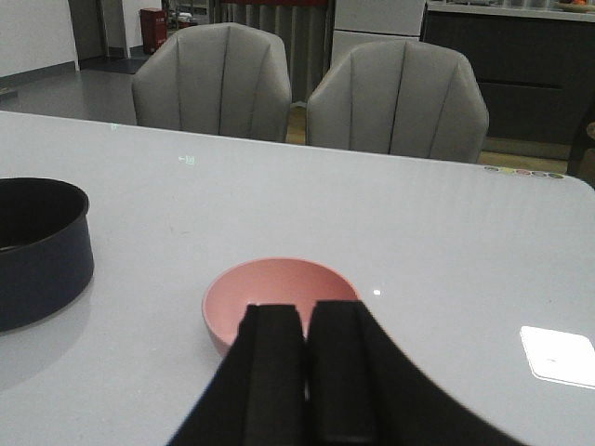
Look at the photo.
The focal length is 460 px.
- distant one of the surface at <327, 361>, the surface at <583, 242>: surface at <583, 242>
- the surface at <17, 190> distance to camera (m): 0.523
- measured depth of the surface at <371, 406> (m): 0.081
